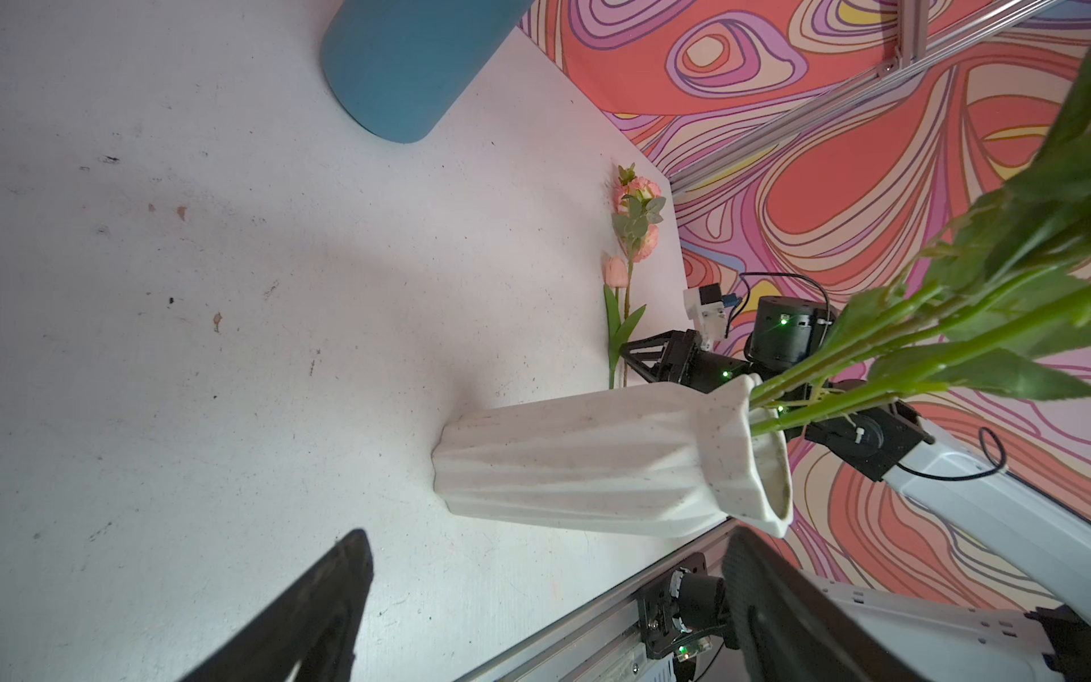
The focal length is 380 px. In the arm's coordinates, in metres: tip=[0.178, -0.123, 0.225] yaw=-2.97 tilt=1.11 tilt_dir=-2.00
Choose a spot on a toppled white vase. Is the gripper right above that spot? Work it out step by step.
Toppled white vase: at (645, 460)
Where the gripper would land: (276, 516)
Offset right in the picture ≈ 0.097 m
Offset up in the picture ≈ 0.026 m
Picture right, in the arm's axes = (cos(yaw), sin(yaw)) = (cos(-2.97), sin(-2.97)) = (-0.985, -0.171)
Picture up, in the arm's axes = (-sin(yaw), cos(yaw)) = (0.171, -0.985)
Move = offset right · picture right + offset up · picture up = 0.097 · (-0.985, -0.171) + 0.026 · (0.171, -0.985) = (-0.091, -0.042) m
Target = tip + move = (0.178, -0.123) + (-0.091, -0.042) = (0.087, -0.165) m
Distance to move = √((-0.091)² + (-0.042)²) = 0.100 m
Lined up (within 0.02 m)? 0.100 ≥ 0.02, so no
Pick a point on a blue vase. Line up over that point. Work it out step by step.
Blue vase: at (407, 53)
Where the gripper would land: (276, 516)
Offset right in the picture ≈ -0.006 m, ignoring height (the point only appears right of the landing spot because of the viewpoint)
Offset up in the picture ≈ 0.285 m
Picture right, in the arm's axes = (cos(yaw), sin(yaw)) = (cos(-2.97), sin(-2.97)) = (-0.985, -0.171)
Picture up, in the arm's axes = (-sin(yaw), cos(yaw)) = (0.171, -0.985)
Move = offset right · picture right + offset up · picture up = -0.006 · (-0.985, -0.171) + 0.285 · (0.171, -0.985) = (0.055, -0.280) m
Target = tip + move = (0.178, -0.123) + (0.055, -0.280) = (0.233, -0.403) m
Distance to move = √(0.055² + (-0.280)²) = 0.285 m
Lined up to begin with (within 0.02 m)? 0.285 ≥ 0.02, so no
